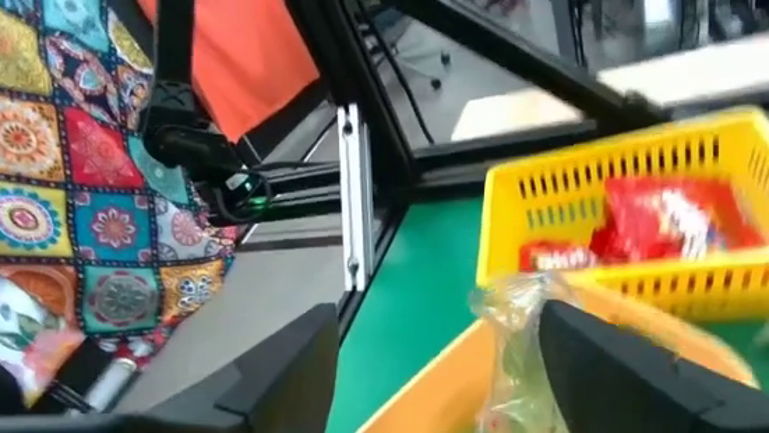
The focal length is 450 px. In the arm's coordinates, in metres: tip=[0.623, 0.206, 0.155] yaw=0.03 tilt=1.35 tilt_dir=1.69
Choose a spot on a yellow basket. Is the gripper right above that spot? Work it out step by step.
Yellow basket: pixel (702, 285)
Going straight down, the gripper lands: below the picture
Error right in the picture ≈ 0.101 m
Error up in the picture ≈ 0.080 m
Picture right, in the arm's axes = (cos(yaw), sin(yaw)) = (cos(0.03), sin(0.03)) = (1.000, 0.030)
Picture up, in the arm's axes = (-sin(yaw), cos(yaw)) = (-0.030, 1.000)
Move = error right * picture right + error up * picture up = 0.101 * (1.000, 0.030) + 0.080 * (-0.030, 1.000) = (0.099, 0.083) m
Target = tip + move = (0.623, 0.206) + (0.099, 0.083) = (0.722, 0.289) m
Length of the move = sqrt(0.099^2 + 0.083^2) = 0.129 m
Lined up (within 0.02 m)? 0.129 >= 0.02, so no
